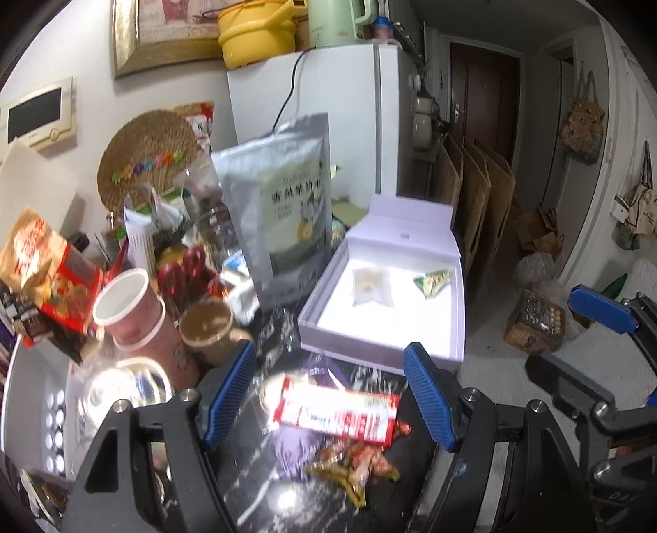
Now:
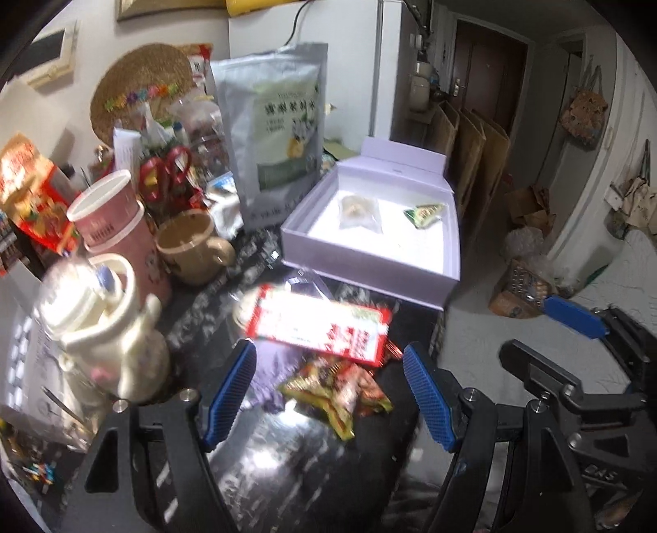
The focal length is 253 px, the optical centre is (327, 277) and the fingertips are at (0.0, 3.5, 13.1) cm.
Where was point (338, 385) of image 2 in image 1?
[354, 465]
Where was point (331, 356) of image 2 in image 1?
[347, 439]
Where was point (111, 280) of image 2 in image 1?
[150, 389]
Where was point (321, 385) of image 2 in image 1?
[339, 465]
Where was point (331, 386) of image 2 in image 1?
[348, 465]
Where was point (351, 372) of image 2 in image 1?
[365, 454]
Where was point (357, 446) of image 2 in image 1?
[370, 508]
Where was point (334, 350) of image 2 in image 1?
[349, 434]
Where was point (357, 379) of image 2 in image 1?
[370, 458]
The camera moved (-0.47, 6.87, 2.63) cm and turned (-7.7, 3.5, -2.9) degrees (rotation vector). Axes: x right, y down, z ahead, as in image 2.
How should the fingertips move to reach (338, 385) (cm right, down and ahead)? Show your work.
Same point in image 1: (354, 465)
Lens distortion: too large to triangulate
Depth: about 19.2 cm
Right of the camera: about 0.9 cm
Down from the camera: about 8.8 cm
From the fingertips = (right, down, depth) - fingertips = (0.9, 8.8, 19.2) - (0.0, 3.5, 13.1) = (0.9, 5.3, 6.1) cm
Between the fingers? no
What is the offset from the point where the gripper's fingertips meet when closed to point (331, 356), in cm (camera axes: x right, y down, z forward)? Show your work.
Same point in image 1: (347, 439)
Lens distortion: too large to triangulate
Depth: about 22.6 cm
Right of the camera: about 0.4 cm
Down from the camera: about 7.3 cm
From the fingertips = (right, down, depth) - fingertips = (0.4, 7.3, 22.6) - (0.0, 3.5, 13.1) = (0.4, 3.8, 9.5) cm
Between the fingers? no
